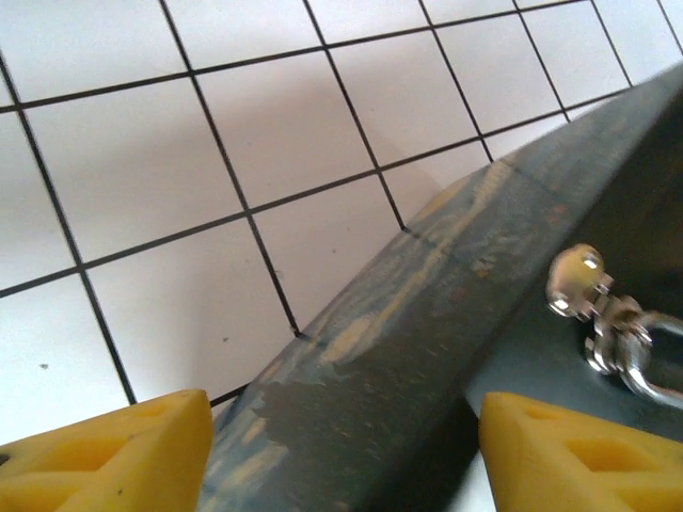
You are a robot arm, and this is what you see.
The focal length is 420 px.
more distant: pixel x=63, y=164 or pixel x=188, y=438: pixel x=63, y=164
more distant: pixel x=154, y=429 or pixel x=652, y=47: pixel x=652, y=47
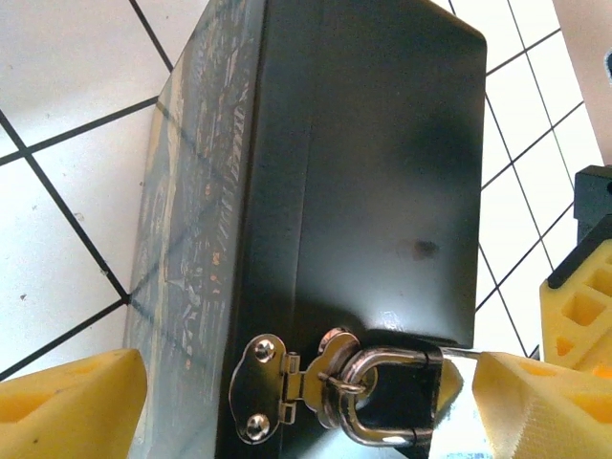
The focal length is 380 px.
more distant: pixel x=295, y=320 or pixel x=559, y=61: pixel x=559, y=61
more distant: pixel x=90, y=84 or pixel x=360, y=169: pixel x=90, y=84
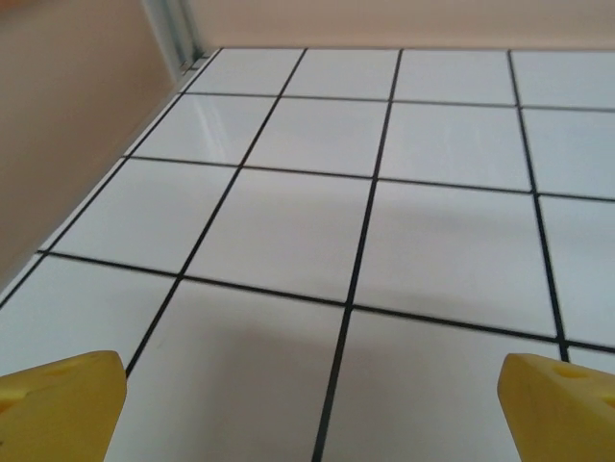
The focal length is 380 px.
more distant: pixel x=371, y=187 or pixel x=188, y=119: pixel x=188, y=119
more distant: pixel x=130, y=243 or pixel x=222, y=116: pixel x=222, y=116
